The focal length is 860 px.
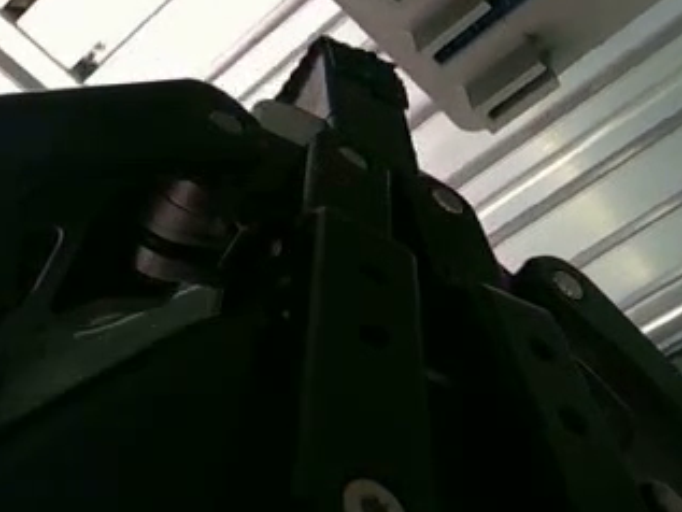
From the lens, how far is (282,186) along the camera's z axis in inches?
4.66

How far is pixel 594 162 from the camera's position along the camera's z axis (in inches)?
16.10

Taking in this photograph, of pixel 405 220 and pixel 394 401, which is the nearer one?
pixel 394 401

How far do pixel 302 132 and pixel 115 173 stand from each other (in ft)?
0.122

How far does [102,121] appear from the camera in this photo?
4.04 inches

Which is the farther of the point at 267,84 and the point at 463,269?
the point at 267,84

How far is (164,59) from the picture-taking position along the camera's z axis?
37.4 centimetres

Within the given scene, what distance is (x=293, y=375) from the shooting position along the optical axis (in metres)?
0.080

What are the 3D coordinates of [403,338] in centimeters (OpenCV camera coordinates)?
(0.6, 0.8, 8.8)

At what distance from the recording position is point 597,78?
38.2 cm

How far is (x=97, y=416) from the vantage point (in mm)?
71

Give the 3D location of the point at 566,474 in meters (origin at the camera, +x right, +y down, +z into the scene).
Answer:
(0.020, 0.019, 0.079)

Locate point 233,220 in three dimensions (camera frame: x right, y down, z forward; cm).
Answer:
(-1.4, -0.5, 11.4)

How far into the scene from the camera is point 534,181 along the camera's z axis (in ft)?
1.365

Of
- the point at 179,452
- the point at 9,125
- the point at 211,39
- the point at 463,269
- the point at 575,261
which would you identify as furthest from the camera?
the point at 575,261

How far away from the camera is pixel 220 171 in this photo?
0.362 feet

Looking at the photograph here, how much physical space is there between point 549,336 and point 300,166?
0.041 m

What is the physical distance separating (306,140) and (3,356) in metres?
0.060

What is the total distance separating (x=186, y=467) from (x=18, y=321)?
2.3cm

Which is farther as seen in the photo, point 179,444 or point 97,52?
point 97,52

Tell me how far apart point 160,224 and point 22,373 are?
3.6 cm

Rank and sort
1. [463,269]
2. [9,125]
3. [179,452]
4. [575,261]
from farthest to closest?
[575,261] > [463,269] > [9,125] > [179,452]
